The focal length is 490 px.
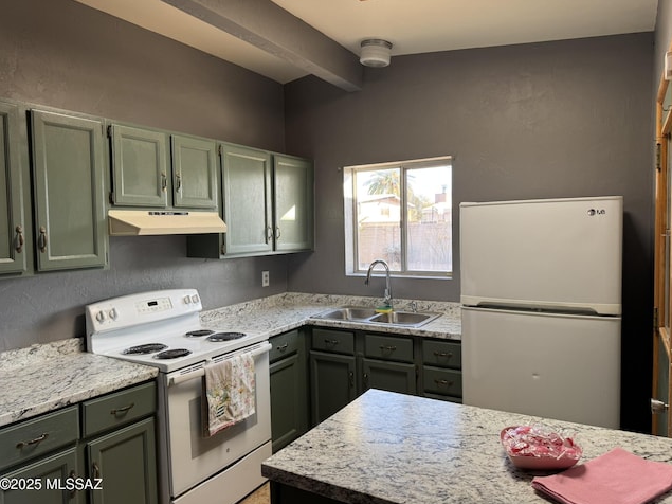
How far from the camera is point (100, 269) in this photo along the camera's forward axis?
7.89 ft

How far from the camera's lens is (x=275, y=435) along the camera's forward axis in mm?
3097

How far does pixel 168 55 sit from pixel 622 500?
3.19 metres

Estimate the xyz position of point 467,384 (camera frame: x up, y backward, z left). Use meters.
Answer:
(-0.76, -2.78, -0.75)

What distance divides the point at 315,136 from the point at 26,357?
2575 mm

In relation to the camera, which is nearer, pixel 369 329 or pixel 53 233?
pixel 53 233

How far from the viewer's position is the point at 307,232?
12.9 feet

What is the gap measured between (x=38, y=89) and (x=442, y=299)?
2.79m

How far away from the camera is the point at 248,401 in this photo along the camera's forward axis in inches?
104

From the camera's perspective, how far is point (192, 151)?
2842 millimetres

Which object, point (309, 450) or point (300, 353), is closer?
point (309, 450)

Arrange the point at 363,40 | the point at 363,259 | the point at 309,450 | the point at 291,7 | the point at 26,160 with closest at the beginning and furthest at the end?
1. the point at 309,450
2. the point at 26,160
3. the point at 291,7
4. the point at 363,40
5. the point at 363,259

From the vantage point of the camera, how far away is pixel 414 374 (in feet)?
10.1

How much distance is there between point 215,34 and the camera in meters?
3.06

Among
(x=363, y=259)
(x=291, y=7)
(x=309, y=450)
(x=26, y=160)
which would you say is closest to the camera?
(x=309, y=450)

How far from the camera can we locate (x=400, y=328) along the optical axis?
3069mm

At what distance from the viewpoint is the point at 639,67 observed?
9.54ft

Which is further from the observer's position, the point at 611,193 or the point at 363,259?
the point at 363,259

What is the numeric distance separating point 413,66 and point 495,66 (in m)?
0.60

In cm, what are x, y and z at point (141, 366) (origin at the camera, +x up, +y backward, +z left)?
(-54, -227, 91)

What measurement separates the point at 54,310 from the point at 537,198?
9.65ft

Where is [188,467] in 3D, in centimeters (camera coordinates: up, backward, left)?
(-104, -235, 71)

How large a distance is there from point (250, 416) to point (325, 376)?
0.78 m
